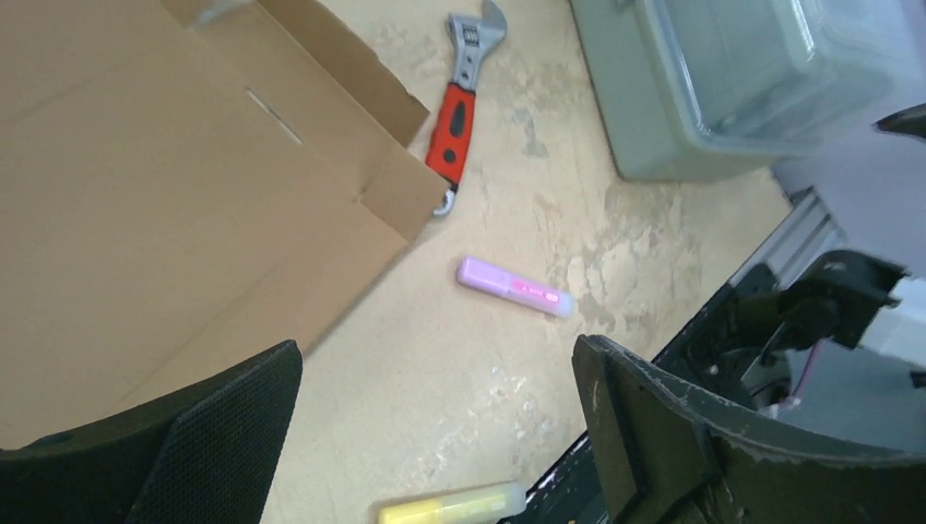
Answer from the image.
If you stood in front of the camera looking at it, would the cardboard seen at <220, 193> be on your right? yes
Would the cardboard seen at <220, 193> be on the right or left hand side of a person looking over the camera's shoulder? left
